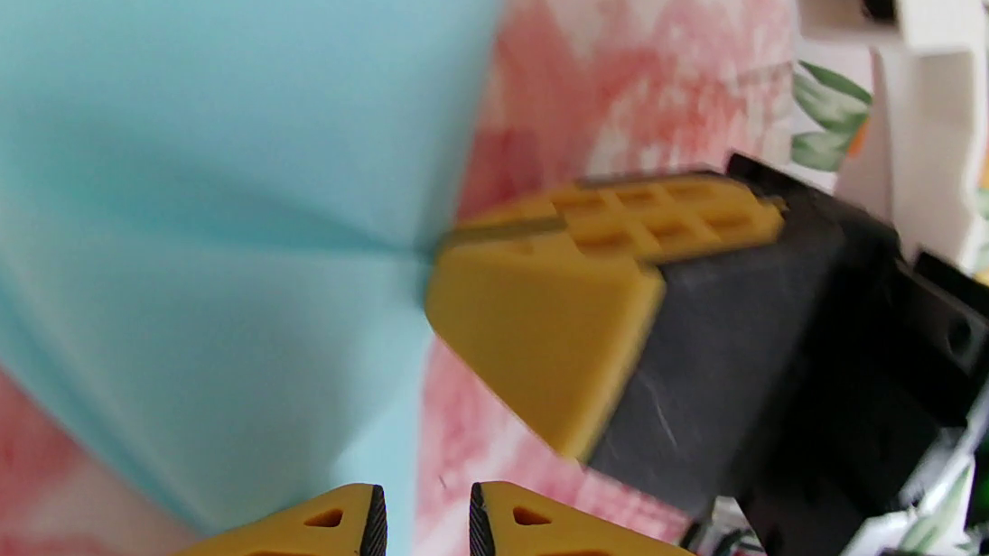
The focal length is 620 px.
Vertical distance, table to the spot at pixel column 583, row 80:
0.0 centimetres
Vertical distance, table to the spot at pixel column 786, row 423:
6.7 centimetres
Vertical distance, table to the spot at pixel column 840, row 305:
7.2 centimetres
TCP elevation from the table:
1.5 centimetres
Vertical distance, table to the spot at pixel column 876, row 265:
7.8 centimetres
